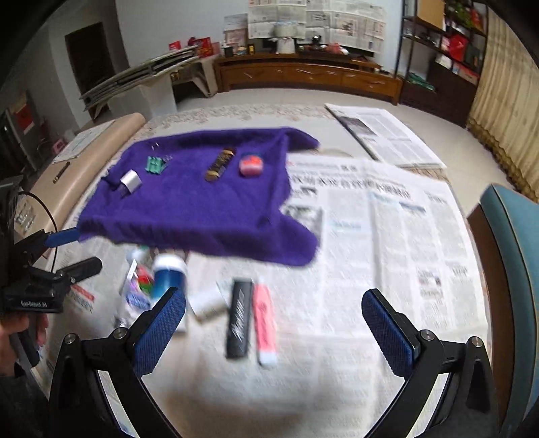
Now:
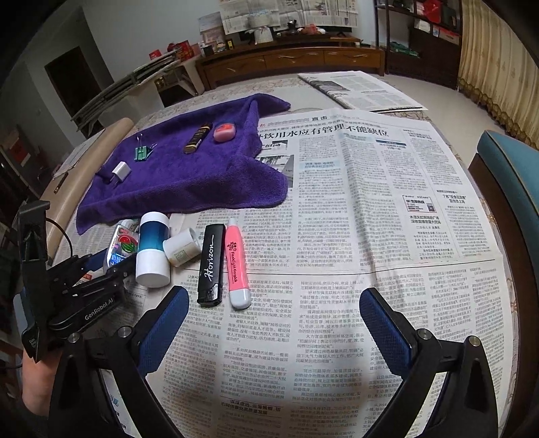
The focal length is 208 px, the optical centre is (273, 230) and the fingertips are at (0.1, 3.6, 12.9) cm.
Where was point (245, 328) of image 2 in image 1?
[270, 383]
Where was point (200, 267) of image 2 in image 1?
[227, 322]
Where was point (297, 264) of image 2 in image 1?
[321, 330]
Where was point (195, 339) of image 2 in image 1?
[222, 389]
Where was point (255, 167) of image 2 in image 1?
[289, 226]
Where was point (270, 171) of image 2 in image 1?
[302, 231]
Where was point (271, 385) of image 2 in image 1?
[288, 428]
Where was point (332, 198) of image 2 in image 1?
[357, 267]
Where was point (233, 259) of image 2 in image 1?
[263, 321]
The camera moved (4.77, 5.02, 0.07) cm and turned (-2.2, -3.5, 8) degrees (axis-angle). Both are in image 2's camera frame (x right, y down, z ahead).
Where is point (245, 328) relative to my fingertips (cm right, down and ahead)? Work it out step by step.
Same point in image 1: (270, 383)
Lens distortion: too large to triangulate
Depth: about 15.3 cm
Right of the camera: about -2.2 cm
Down from the camera: about 7.9 cm
From the fingertips = (right, down, depth) - fingertips = (-2.2, 7.9, 15.3) - (0.1, 3.6, 12.9) = (-2.3, 4.3, 2.4) cm
Would closing now pinch that exact spot? no
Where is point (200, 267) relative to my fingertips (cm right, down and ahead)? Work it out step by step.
Same point in image 1: (227, 322)
Lens distortion: small
Without the rotation = (227, 322) rotated by (2.2, 3.5, -8) degrees = (253, 316)
Shift in x = 253 - 200 = 53 px
Pixels from centre = 253 - 273 = -20 px
Depth = (focal length * move right - pixels from centre * move ahead) / shift = (208 * 4.77 - (-20) * 0.07) / 53 = (992.16 - (-1.4)) / 53 = 993.56 / 53 = 18.7 cm
Right of the camera: about -7.0 cm
Down from the camera: about 3.5 cm
From the fingertips = (right, down, depth) - fingertips = (-7.0, 3.5, 18.7) - (0.1, 3.6, 12.9) = (-7.1, -0.1, 5.8) cm
Would closing now pinch that exact spot? no
